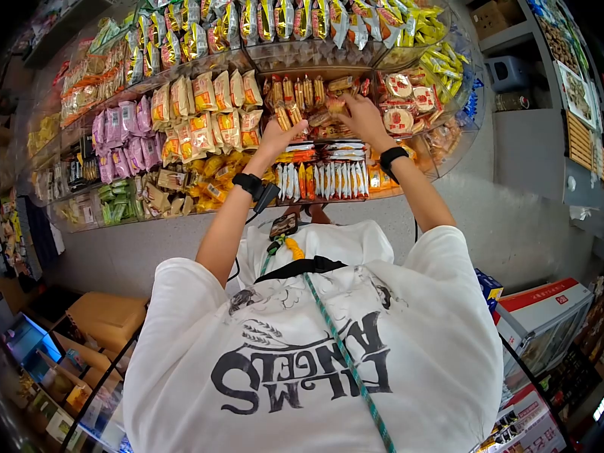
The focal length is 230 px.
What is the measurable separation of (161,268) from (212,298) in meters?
0.100

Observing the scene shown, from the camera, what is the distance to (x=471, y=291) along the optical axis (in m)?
0.226

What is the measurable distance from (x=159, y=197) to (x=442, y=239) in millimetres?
840

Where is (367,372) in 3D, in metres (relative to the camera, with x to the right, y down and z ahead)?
(0.071, 0.155, 0.207)

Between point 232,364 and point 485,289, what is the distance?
1.986 m

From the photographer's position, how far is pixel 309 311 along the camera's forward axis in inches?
11.61

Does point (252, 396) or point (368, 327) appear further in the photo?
point (368, 327)

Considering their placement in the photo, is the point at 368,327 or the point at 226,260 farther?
the point at 226,260

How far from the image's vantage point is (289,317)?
0.269 meters

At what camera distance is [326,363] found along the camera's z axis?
0.757 feet

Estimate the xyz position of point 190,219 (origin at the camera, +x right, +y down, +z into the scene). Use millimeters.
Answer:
(-857, -64, 1659)

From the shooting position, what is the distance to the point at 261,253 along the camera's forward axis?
0.519 meters

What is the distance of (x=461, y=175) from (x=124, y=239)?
2873mm

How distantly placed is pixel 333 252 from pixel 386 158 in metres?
0.227

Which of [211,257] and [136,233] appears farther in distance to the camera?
[136,233]

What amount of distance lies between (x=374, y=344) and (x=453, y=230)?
0.258 metres

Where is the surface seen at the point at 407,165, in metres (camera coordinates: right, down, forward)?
(0.211, -0.125, 0.424)

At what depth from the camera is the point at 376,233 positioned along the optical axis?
576mm

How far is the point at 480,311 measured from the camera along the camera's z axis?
0.200 m

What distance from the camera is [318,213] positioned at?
1343mm

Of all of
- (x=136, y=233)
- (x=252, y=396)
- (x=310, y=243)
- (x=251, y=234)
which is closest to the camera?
(x=252, y=396)

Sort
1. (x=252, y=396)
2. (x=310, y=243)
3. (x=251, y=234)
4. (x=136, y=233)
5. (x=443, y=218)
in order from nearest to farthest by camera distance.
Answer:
1. (x=252, y=396)
2. (x=443, y=218)
3. (x=310, y=243)
4. (x=251, y=234)
5. (x=136, y=233)

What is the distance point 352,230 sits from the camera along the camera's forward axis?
1.986 ft
